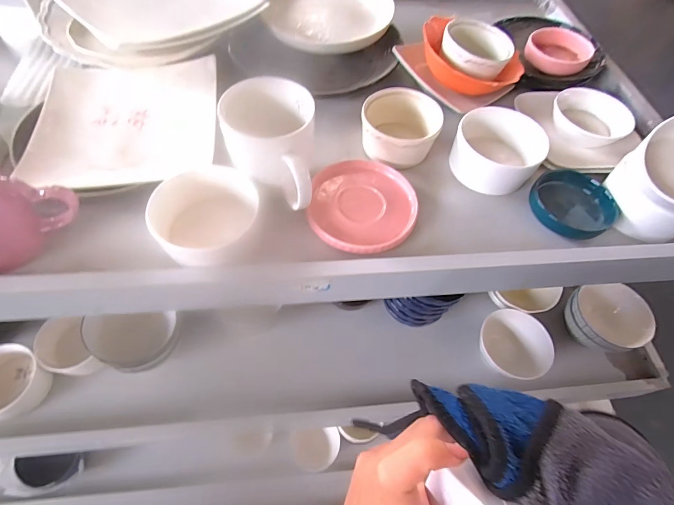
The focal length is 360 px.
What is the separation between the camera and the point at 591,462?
17.7cm

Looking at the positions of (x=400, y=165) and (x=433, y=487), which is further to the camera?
(x=400, y=165)

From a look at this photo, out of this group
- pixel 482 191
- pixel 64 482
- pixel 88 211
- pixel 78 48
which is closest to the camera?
pixel 88 211

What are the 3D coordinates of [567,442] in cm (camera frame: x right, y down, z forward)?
(11.8, 9.8, 18.5)

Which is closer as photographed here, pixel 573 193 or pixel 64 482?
pixel 573 193

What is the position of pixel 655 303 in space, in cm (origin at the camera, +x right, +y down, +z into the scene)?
(142.7, 23.1, 163.3)

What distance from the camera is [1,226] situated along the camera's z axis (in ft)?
1.06

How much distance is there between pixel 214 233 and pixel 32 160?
8.04 inches

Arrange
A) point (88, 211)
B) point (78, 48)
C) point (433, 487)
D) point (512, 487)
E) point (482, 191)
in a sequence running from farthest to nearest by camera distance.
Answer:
1. point (78, 48)
2. point (482, 191)
3. point (88, 211)
4. point (433, 487)
5. point (512, 487)

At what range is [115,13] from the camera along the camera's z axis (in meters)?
0.49

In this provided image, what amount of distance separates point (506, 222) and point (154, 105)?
0.45 meters

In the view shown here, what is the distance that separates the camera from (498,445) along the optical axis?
17.7cm

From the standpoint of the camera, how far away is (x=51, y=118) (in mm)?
424

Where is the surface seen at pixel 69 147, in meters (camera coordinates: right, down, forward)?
(-0.294, -0.115, 0.402)

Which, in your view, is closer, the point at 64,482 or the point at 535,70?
the point at 535,70

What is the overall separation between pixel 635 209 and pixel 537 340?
0.27 meters

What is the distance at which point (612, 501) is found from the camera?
16.2 centimetres

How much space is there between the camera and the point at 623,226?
16.43 inches

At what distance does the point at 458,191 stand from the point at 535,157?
0.09m

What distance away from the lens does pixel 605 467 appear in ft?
0.57

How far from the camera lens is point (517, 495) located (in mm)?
172

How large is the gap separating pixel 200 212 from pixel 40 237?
0.494 feet

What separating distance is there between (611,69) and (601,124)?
14.2 centimetres
